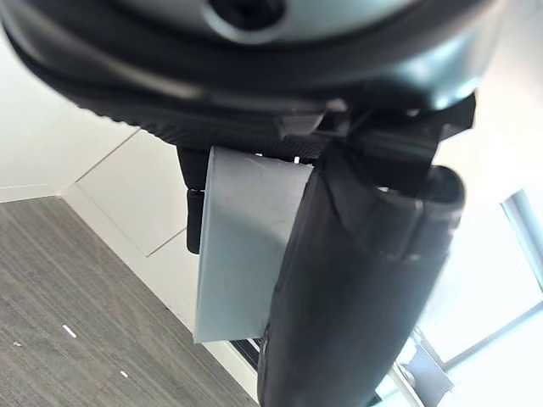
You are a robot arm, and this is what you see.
Question: Which is more close to camera, point column 340, row 381 or point column 275, row 210? Format: JSON
Answer: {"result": "point column 340, row 381"}

Question: Range to point column 109, row 108 in inches? Format: JSON
Answer: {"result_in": 1.9}

Question: Q: distance between point column 340, row 381 and point column 305, row 213 in inches? Format: JSON
Answer: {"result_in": 1.8}

Question: Depth estimate for point column 305, row 213, please. (in inches) Format: JSON
Answer: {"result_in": 2.3}

